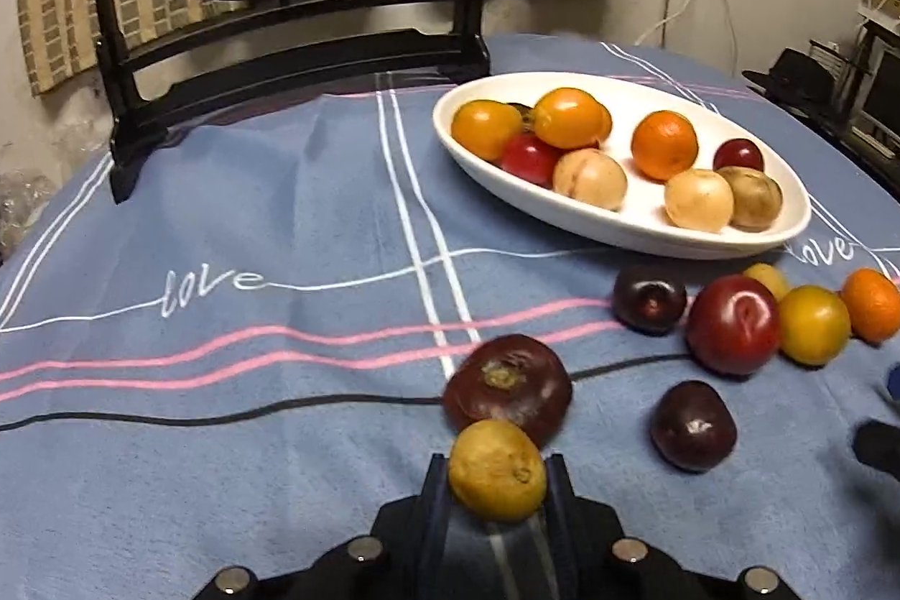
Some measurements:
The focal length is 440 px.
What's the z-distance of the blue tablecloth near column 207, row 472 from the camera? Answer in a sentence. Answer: Judging by eye, the blue tablecloth near column 207, row 472 is 12.8 cm from the camera.
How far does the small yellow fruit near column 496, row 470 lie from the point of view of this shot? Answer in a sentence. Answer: In this image, the depth of the small yellow fruit near column 496, row 470 is roughly 10.7 cm.
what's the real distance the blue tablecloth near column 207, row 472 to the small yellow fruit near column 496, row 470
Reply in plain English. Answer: Straight-line distance, the blue tablecloth near column 207, row 472 to the small yellow fruit near column 496, row 470: 10.5 cm.
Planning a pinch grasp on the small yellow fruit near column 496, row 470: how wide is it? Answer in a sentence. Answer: The small yellow fruit near column 496, row 470 has a width of 2.5 cm.
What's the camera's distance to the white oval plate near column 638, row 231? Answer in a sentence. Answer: Seen from the camera, the white oval plate near column 638, row 231 lies at a depth of 17.6 cm.
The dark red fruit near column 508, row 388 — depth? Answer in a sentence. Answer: In this image, the depth of the dark red fruit near column 508, row 388 is roughly 14.1 cm.
